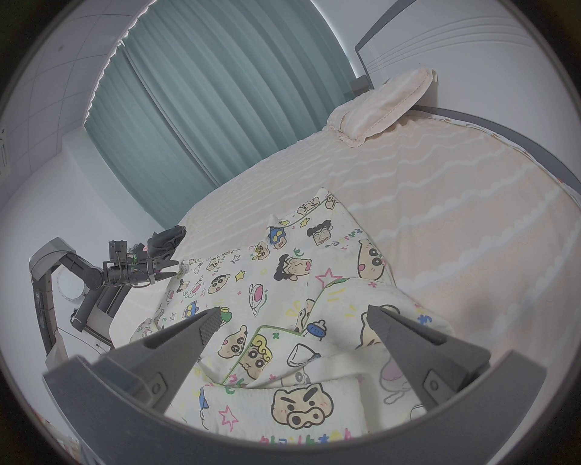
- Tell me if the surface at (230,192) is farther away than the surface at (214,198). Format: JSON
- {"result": false}
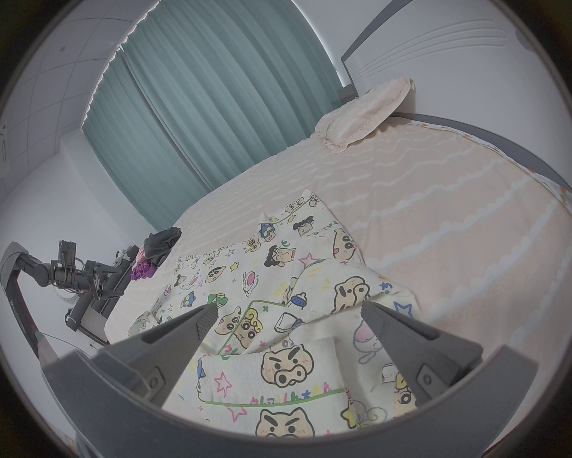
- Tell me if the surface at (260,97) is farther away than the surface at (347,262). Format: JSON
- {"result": true}
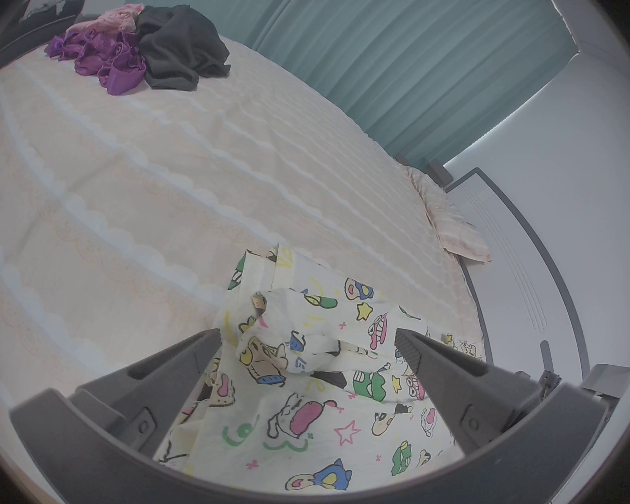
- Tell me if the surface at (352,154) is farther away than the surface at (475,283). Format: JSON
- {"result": false}
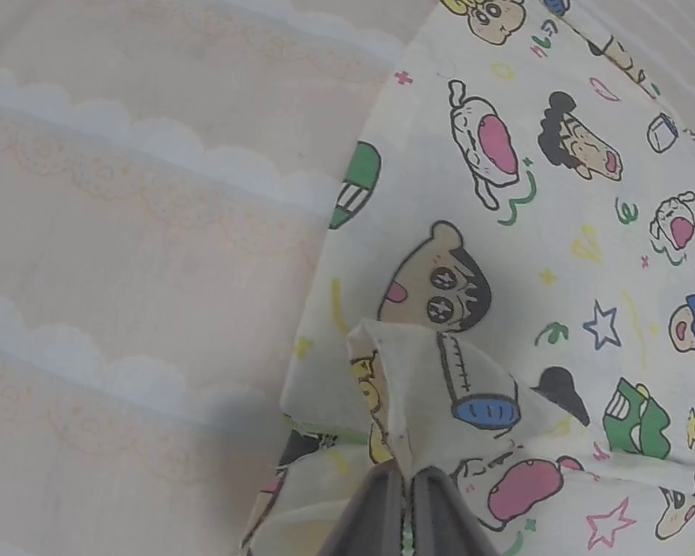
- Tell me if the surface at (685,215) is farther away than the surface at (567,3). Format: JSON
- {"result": true}
